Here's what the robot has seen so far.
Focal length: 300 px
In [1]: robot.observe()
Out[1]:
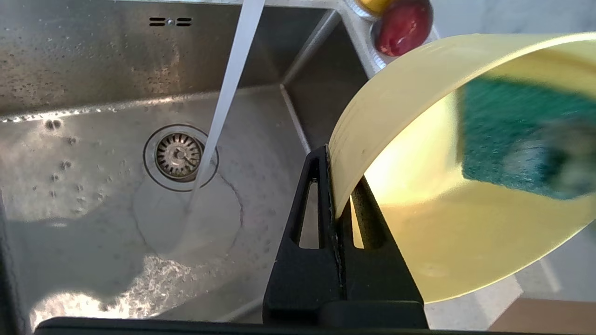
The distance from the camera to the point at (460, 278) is 15 cm.
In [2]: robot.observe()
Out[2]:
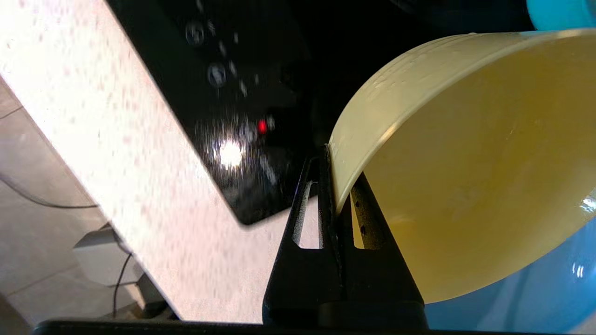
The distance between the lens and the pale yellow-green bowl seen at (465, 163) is 16 cm.
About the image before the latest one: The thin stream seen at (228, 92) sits 23 cm from the camera.
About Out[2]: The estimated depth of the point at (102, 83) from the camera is 23 cm.
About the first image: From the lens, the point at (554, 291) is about 41 cm away.
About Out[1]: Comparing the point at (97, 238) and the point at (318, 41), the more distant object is the point at (318, 41).
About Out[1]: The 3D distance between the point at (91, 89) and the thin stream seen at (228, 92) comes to 30 cm.
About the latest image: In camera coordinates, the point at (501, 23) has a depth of 22 cm.
